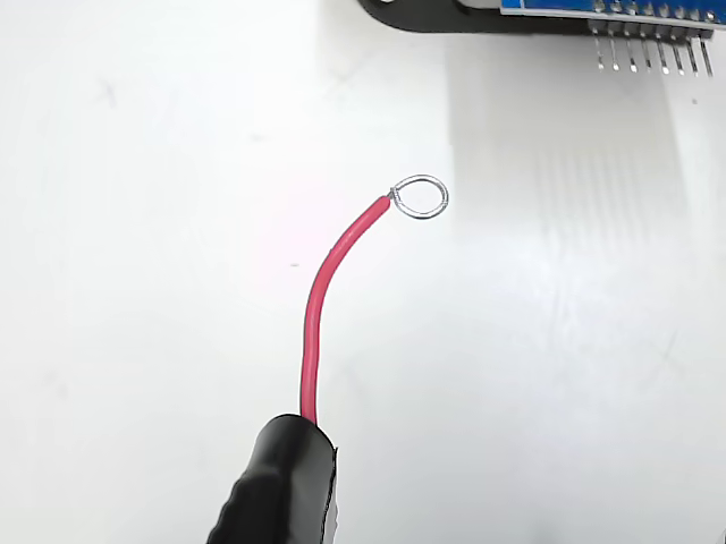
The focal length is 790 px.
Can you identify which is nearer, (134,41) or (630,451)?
(630,451)

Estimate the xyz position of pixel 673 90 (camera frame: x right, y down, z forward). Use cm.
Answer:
(11.7, -7.5, 28.8)

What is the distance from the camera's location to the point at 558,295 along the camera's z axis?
262 millimetres

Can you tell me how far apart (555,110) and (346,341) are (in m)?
0.119

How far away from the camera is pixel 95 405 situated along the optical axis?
26.3cm

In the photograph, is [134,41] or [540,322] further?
[134,41]

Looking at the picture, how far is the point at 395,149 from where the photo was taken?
289 mm

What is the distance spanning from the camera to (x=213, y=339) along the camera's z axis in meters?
0.268

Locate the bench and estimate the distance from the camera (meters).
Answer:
[148, 170], 0.296 meters

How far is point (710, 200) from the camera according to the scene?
0.269 meters

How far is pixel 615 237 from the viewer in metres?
0.268

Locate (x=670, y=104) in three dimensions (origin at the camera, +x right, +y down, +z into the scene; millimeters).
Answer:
(114, -68, 285)

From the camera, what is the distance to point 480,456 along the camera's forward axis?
0.245 meters

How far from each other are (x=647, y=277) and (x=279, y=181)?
0.138 meters

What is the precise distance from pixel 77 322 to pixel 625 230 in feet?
0.673

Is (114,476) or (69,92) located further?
(69,92)

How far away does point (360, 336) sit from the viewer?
0.264m

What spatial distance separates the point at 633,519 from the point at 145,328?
0.183m
